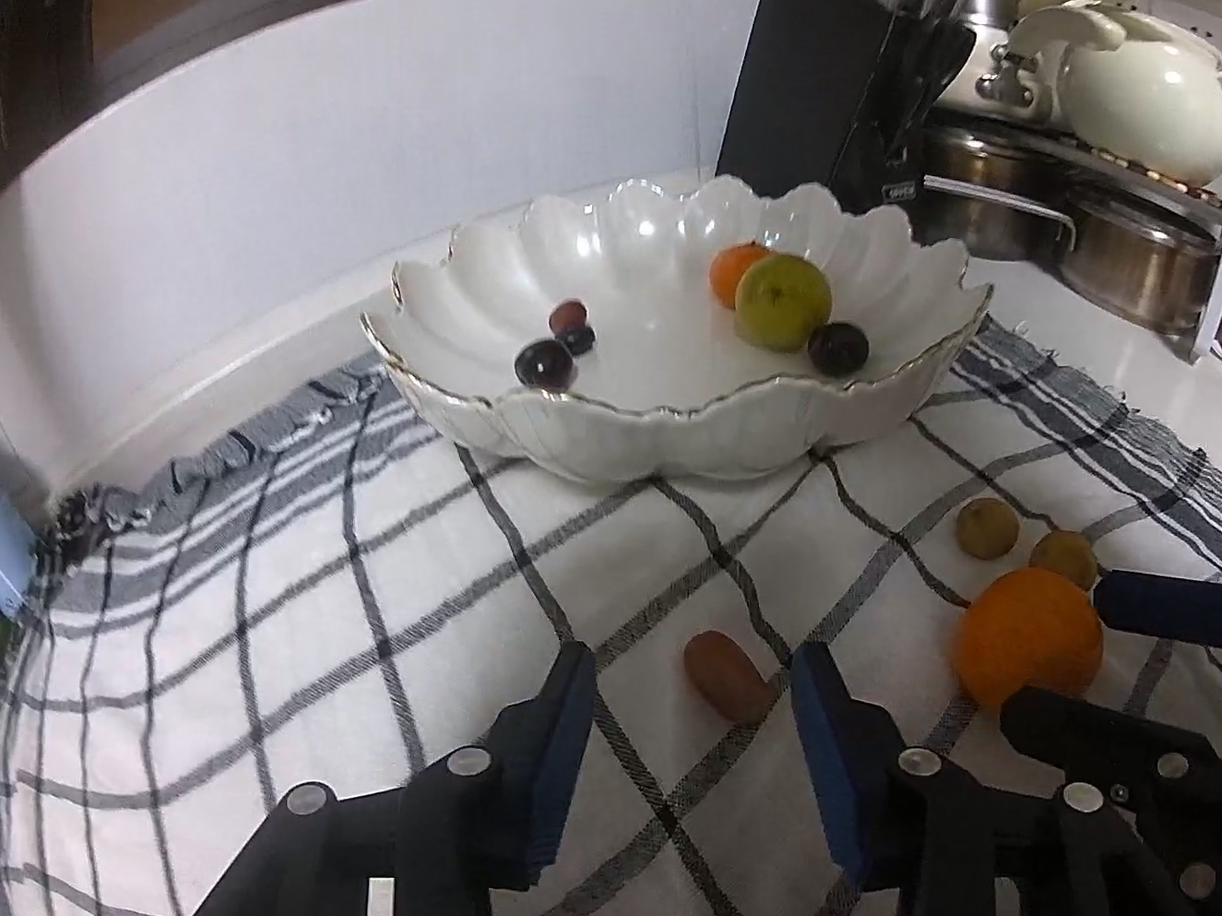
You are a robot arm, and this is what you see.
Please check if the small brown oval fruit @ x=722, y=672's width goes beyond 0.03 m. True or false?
false

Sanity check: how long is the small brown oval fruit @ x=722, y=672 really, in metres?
0.031 m

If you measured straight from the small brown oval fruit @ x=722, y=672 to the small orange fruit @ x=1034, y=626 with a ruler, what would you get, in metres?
0.088 m

